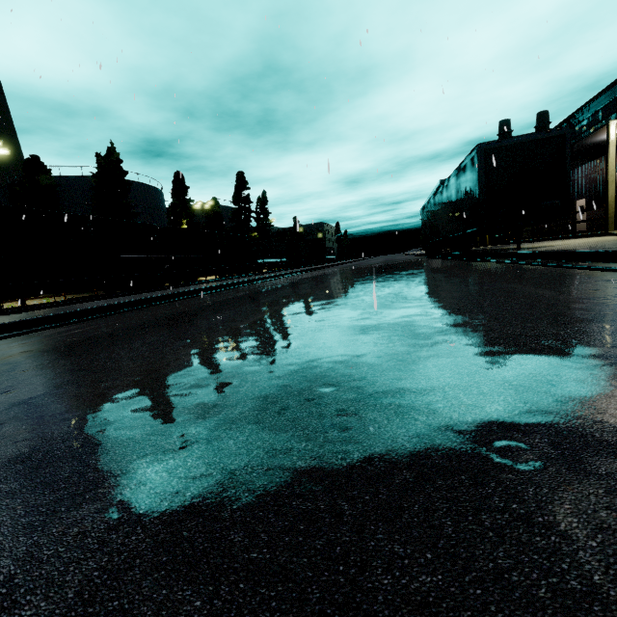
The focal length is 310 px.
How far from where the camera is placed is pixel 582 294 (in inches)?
131

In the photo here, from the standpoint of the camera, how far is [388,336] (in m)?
2.63

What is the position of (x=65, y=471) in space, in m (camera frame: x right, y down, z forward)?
(-0.97, 0.65, 1.23)

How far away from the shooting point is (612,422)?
1.10 m

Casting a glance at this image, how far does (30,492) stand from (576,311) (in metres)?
3.72

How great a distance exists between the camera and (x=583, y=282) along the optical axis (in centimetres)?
405

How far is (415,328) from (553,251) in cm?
650

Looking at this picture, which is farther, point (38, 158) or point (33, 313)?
point (38, 158)

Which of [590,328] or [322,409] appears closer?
[322,409]

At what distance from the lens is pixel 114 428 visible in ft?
5.11

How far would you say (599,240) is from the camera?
1017 centimetres

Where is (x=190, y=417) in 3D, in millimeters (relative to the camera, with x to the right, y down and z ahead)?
(-600, 556, 1568)

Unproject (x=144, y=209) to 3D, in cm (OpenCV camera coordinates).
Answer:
(-2151, -1293, 4038)

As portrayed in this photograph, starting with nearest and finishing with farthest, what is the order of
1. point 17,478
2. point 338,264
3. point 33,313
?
point 17,478, point 33,313, point 338,264

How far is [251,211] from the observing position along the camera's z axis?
196ft

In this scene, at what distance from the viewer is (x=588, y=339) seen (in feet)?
6.41

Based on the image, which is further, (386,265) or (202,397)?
(386,265)

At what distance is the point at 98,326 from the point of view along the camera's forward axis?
20.3 ft

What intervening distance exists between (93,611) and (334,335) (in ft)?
7.78

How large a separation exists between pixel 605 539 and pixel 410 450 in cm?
50

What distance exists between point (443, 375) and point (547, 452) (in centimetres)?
71

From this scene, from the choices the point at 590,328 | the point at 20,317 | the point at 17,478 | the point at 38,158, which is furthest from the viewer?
the point at 38,158

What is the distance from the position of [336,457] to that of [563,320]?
7.83 feet
